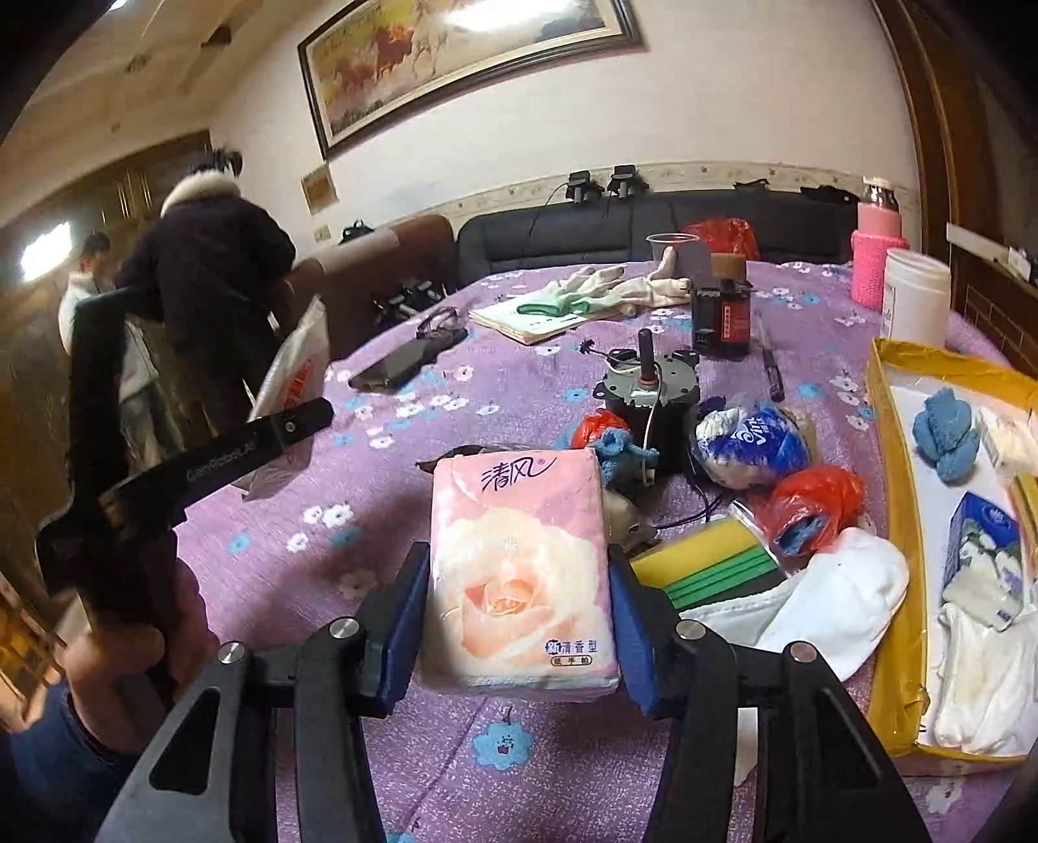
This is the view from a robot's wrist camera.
The pink tissue pack seen at (520, 570) is approximately 4.9 centimetres in width.
Between the wet-wipe pack seen at (293, 381) and the pink tissue pack seen at (520, 570), the more distant from the lens is the wet-wipe pack.
